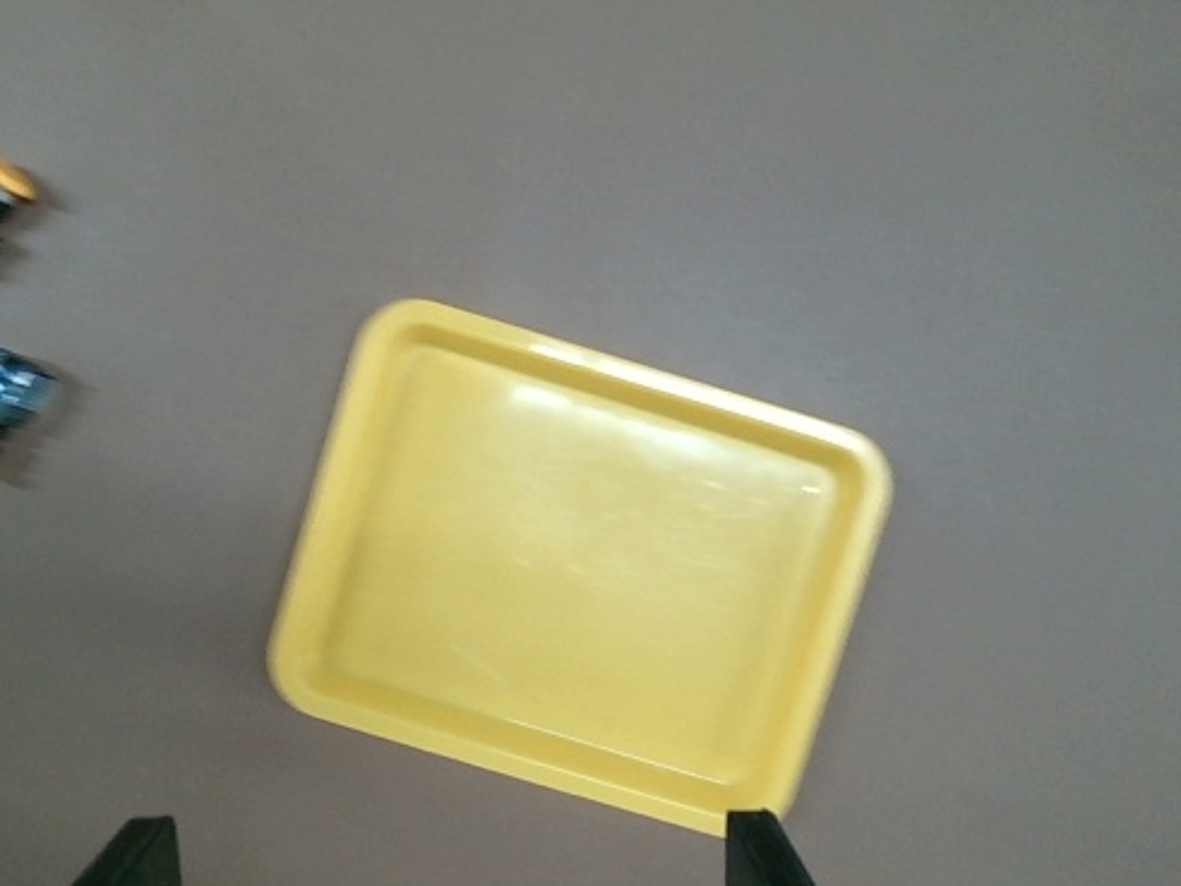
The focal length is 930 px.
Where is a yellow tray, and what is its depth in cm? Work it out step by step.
Position in the image: (582, 570)
Endpoints: (316, 492), (840, 649)
Size in pixels = √((840 − 316)² + (649 − 492)²) = 547 px
Physical size ≈ 33.2 cm
Depth = focal length × physical size ÷ size in pixels = 930 × 33.2 ÷ 547 = 56.4 cm
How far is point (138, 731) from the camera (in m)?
0.60
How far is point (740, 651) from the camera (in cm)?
59.0
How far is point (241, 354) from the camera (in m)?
0.59
